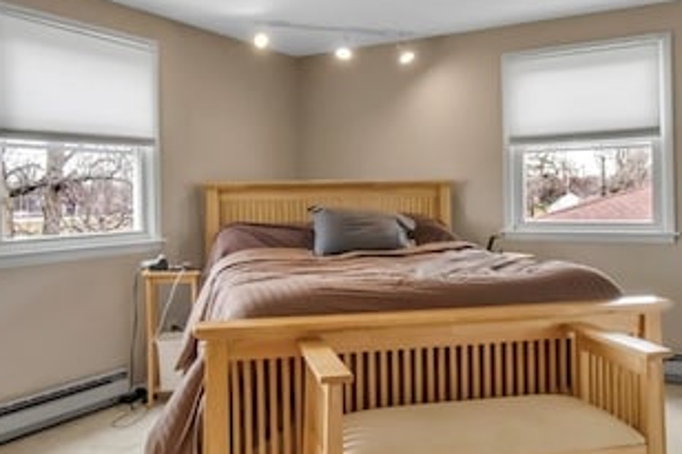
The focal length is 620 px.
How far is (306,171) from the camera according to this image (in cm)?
494

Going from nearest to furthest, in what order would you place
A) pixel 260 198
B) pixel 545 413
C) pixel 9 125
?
1. pixel 545 413
2. pixel 9 125
3. pixel 260 198

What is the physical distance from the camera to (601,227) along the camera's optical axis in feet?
13.0

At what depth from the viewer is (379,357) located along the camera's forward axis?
2184 millimetres

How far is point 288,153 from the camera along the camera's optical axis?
4.86 metres

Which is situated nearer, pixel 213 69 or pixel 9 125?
pixel 9 125

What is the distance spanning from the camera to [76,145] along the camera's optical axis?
11.1ft

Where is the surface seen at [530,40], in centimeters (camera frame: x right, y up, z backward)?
(125, 124, -407)

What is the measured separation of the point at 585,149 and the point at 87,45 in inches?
123

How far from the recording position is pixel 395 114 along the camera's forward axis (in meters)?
4.57

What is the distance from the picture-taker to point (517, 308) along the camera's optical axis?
7.16 ft

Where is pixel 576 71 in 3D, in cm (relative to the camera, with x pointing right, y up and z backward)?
(151, 100, -397)

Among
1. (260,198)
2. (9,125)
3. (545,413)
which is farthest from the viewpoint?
(260,198)

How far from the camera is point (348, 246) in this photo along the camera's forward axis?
11.6ft

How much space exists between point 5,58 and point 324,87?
7.88 ft

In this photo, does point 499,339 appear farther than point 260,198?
No

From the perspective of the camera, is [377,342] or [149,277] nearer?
[377,342]

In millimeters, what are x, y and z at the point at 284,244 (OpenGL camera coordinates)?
(-354, -104, -3810)

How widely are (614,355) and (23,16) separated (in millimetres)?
3079

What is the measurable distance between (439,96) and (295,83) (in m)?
1.21

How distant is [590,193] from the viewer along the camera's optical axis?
4.05 meters

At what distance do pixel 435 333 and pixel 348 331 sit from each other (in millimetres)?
313

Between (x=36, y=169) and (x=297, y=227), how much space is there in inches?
61.1
